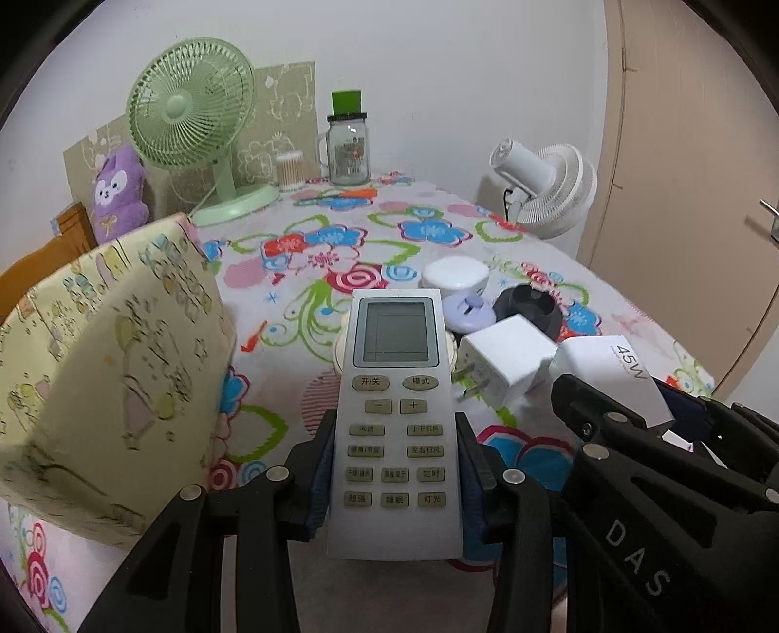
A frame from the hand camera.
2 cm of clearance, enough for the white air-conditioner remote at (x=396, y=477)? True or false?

False

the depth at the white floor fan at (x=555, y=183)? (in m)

Estimated at 0.589 m.

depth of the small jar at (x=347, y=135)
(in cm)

Its depth is about 43.5 cm.

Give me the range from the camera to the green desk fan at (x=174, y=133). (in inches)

Its depth is about 10.1 in.

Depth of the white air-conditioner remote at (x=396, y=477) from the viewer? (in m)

It's about 0.092 m away.

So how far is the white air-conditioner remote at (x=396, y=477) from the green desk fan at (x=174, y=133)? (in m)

I'd say 0.484 m.

